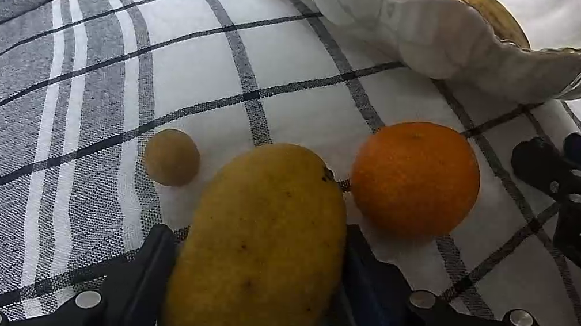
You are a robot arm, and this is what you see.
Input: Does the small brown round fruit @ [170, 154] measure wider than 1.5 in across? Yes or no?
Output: no
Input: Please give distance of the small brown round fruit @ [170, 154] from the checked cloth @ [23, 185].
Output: 3.1 in
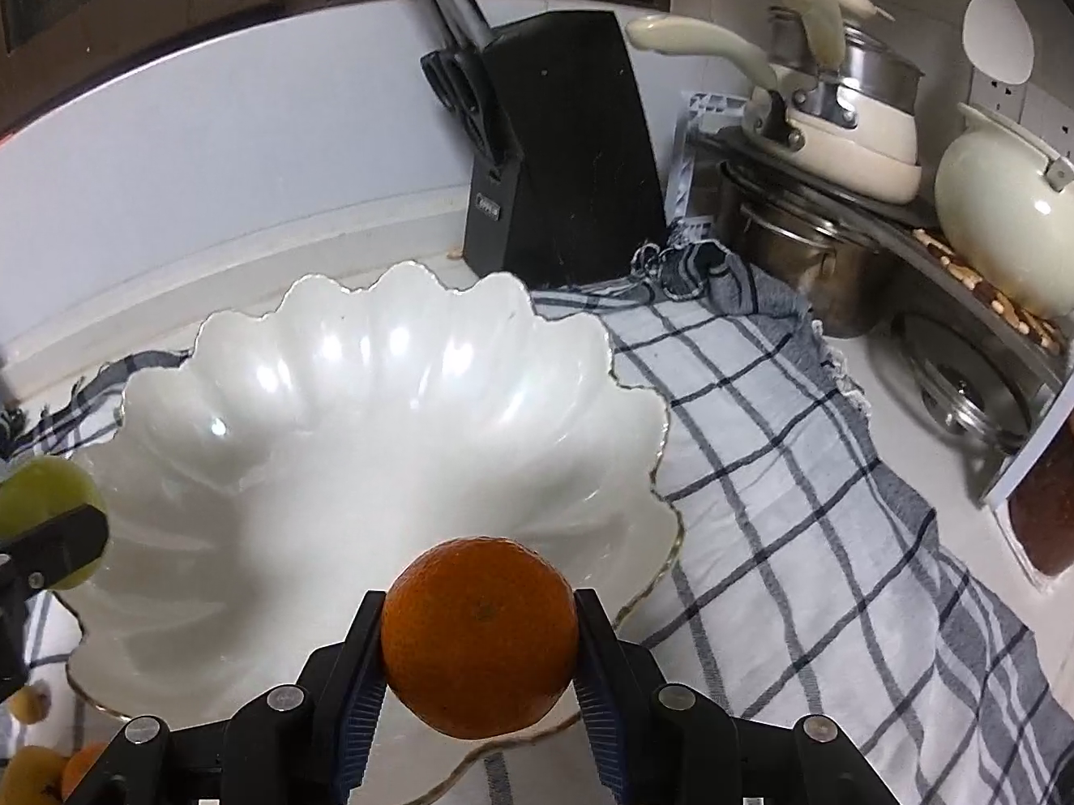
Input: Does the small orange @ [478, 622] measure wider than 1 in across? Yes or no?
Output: yes
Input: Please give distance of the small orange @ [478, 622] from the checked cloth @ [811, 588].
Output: 8.3 in
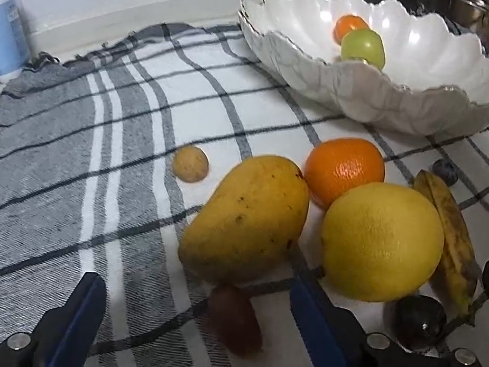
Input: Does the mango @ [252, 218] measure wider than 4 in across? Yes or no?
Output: no
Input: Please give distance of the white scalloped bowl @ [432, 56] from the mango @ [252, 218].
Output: 13.8 in
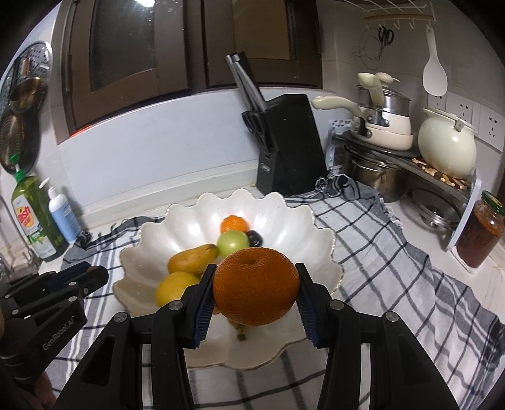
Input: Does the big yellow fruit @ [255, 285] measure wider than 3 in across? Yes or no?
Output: no
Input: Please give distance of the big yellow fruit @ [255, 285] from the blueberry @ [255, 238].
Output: 8.4 in
